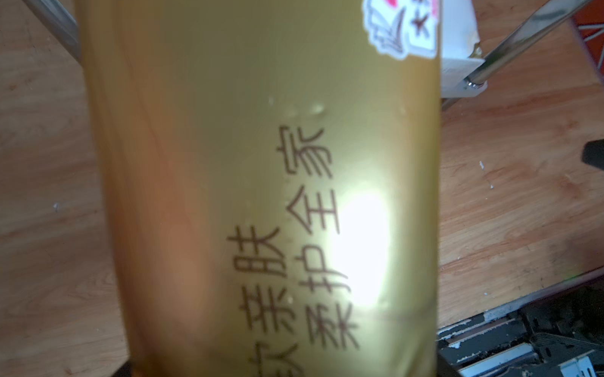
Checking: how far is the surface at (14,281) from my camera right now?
Estimated at 26.9 cm.
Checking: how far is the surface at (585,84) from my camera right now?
Estimated at 49.4 cm.
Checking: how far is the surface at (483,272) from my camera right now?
Estimated at 37.6 cm.
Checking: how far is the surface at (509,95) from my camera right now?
Estimated at 45.7 cm.
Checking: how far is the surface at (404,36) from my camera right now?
Estimated at 5.6 cm.
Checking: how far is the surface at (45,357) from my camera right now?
Estimated at 26.0 cm.
